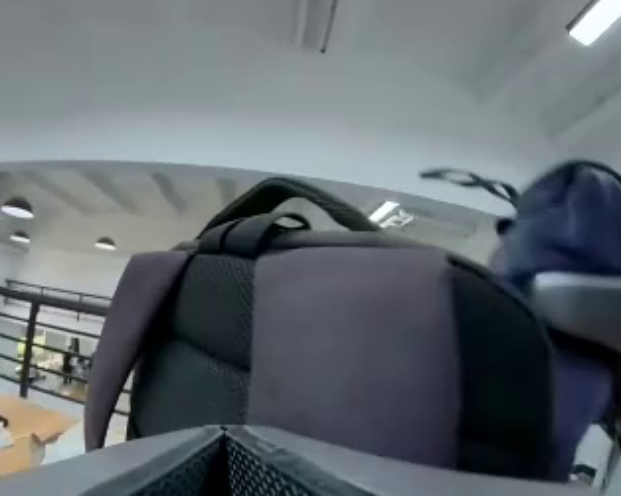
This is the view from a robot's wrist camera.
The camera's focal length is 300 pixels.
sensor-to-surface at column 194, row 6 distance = 2.13 m
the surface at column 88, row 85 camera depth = 2.07 m
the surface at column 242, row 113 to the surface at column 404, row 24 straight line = 1.56 m
